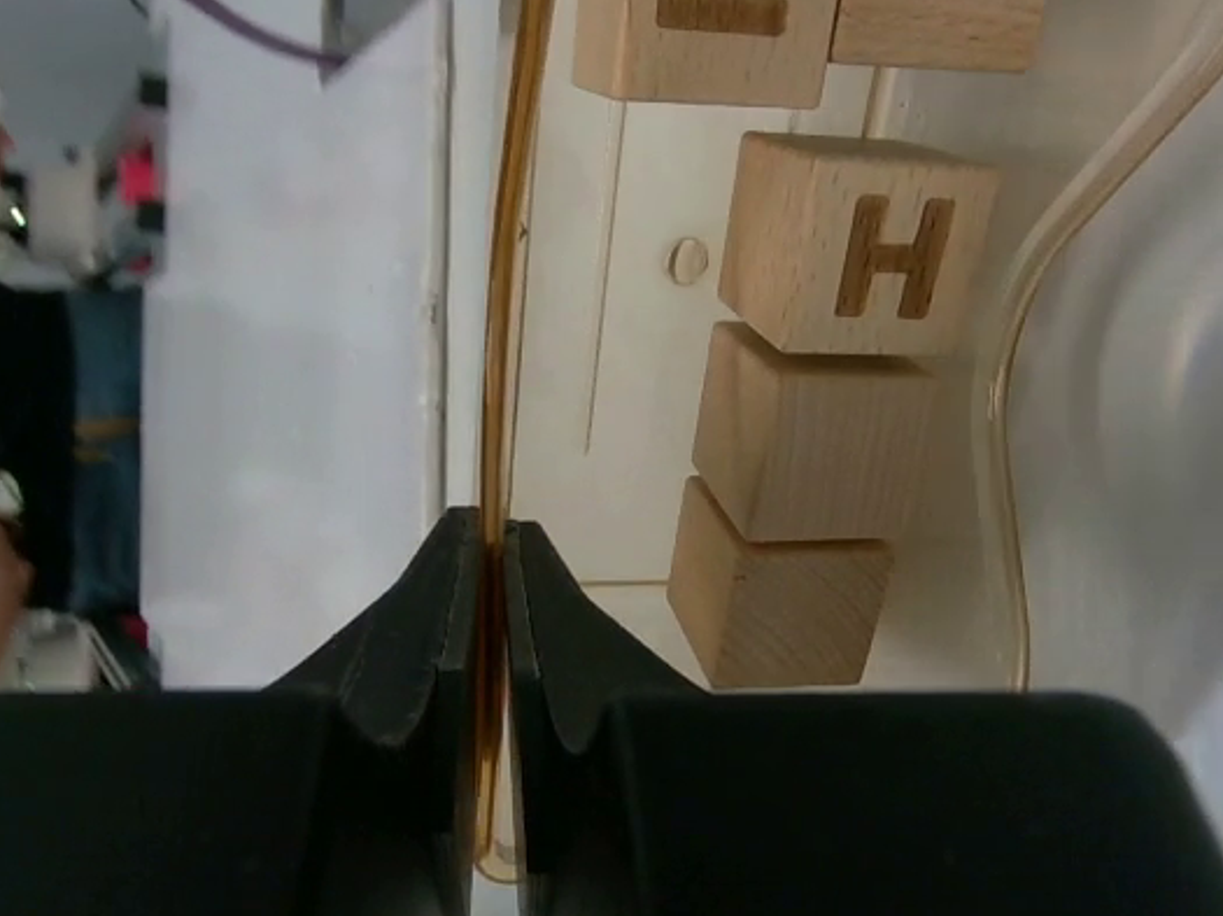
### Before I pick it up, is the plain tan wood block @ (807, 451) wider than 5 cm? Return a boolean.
False

